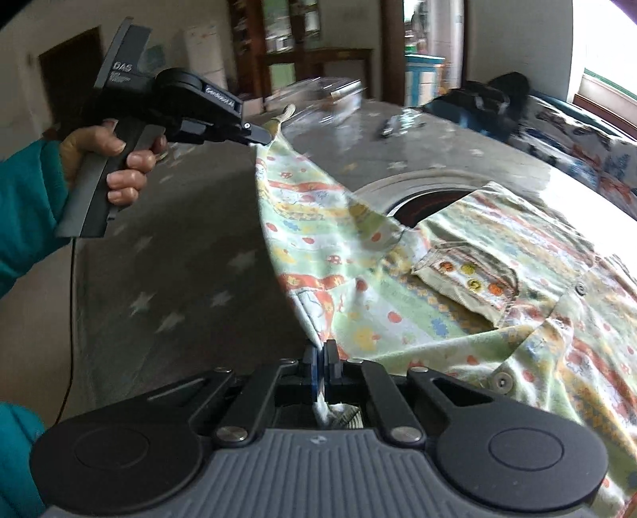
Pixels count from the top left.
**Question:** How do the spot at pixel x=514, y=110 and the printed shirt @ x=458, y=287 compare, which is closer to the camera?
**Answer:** the printed shirt @ x=458, y=287

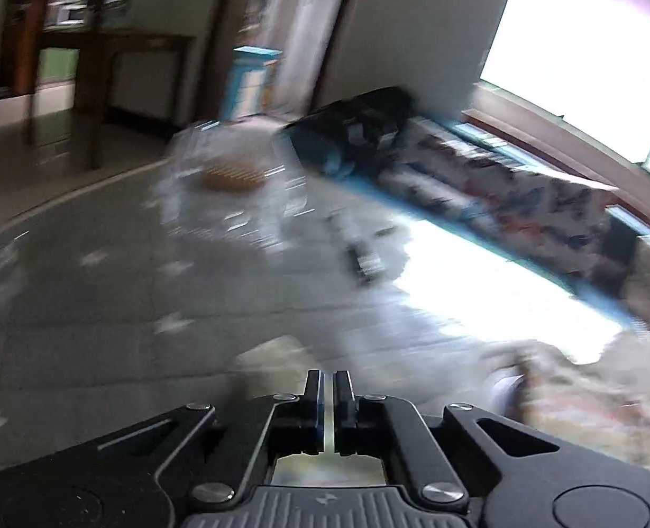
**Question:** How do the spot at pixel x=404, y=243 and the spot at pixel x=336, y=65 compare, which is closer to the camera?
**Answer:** the spot at pixel x=404, y=243

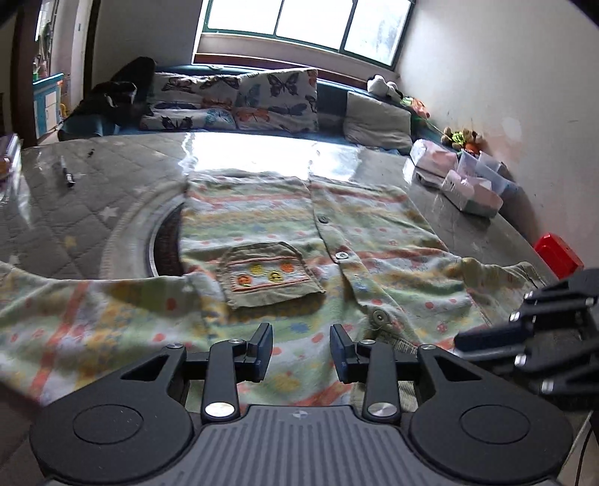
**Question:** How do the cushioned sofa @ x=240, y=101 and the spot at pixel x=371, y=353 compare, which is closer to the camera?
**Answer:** the spot at pixel x=371, y=353

